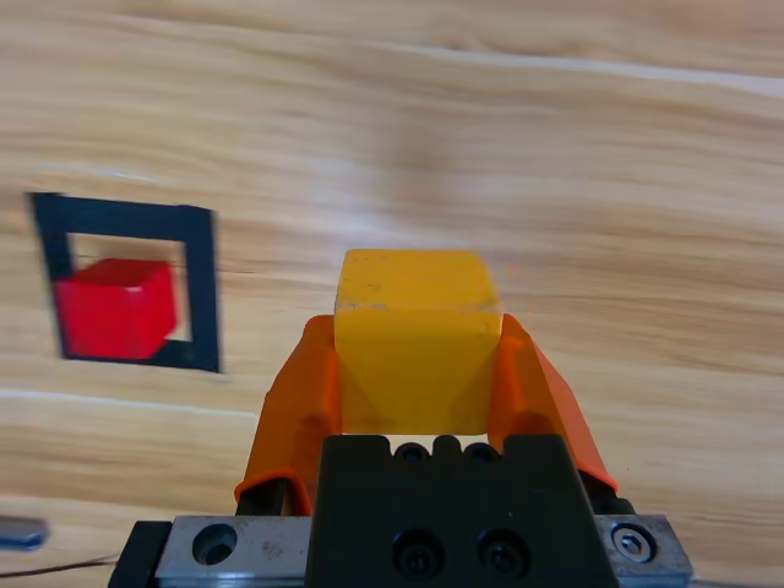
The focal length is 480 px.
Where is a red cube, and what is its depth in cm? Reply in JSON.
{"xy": [118, 315], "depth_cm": 23.8}
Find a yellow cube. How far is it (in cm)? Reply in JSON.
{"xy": [418, 312], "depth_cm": 12.0}
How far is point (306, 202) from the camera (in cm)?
25.2
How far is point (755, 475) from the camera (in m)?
0.314
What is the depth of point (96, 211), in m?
0.258
